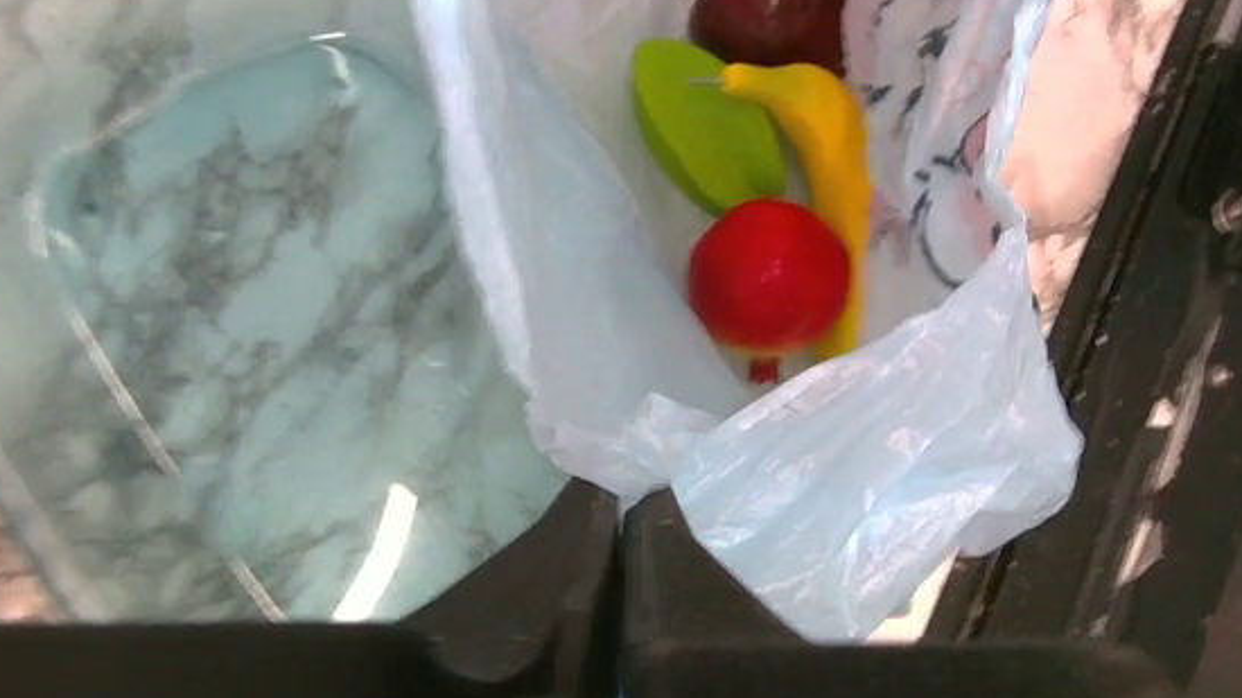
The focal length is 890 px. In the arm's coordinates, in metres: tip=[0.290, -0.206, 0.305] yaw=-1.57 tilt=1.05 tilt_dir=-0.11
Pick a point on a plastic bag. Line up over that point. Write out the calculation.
Plastic bag: pixel (920, 446)
Where the gripper would land: (541, 512)
Offset right in the image ≈ 0.057 m
Offset up in the image ≈ 0.008 m
Image right, in the arm's axes = (cos(yaw), sin(yaw)) = (cos(-1.57), sin(-1.57)) = (0.001, -1.000)
Image up, in the arm's axes = (-sin(yaw), cos(yaw)) = (1.000, 0.001)
Move = offset right × image right + offset up × image up = 0.057 × (0.001, -1.000) + 0.008 × (1.000, 0.001) = (0.008, -0.057) m
Goal = tip + move = (0.290, -0.206) + (0.008, -0.057) = (0.298, -0.263) m
Length of the move = √(0.008² + (-0.057)²) = 0.058 m
Lined up to begin with (within 0.02 m)? 0.058 ≥ 0.02, so no
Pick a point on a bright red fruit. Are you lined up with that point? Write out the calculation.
Bright red fruit: pixel (771, 269)
Where the gripper would land: (541, 512)
Offset right in the image ≈ 0.095 m
Offset up in the image ≈ 0.103 m
Image right, in the arm's axes = (cos(yaw), sin(yaw)) = (cos(-1.57), sin(-1.57)) = (0.001, -1.000)
Image up, in the arm's axes = (-sin(yaw), cos(yaw)) = (1.000, 0.001)
Move = offset right × image right + offset up × image up = 0.095 × (0.001, -1.000) + 0.103 × (1.000, 0.001) = (0.103, -0.095) m
Goal = tip + move = (0.290, -0.206) + (0.103, -0.095) = (0.393, -0.301) m
Length of the move = √(0.103² + (-0.095)²) = 0.140 m
Lined up (within 0.02 m)? 0.140 ≥ 0.02, so no
